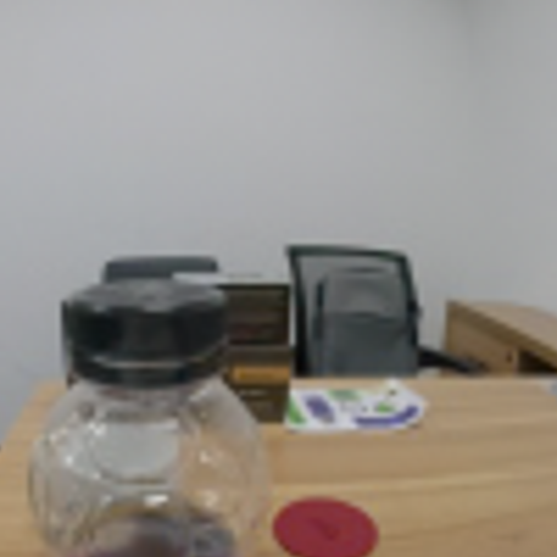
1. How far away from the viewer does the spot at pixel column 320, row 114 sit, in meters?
1.860
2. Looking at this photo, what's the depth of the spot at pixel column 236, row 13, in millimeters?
1726
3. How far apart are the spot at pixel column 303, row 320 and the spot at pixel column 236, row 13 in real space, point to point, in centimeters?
123.2
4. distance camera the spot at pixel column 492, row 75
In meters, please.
1.938
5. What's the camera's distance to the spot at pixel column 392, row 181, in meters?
1.968
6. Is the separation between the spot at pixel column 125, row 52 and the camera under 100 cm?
Nope.
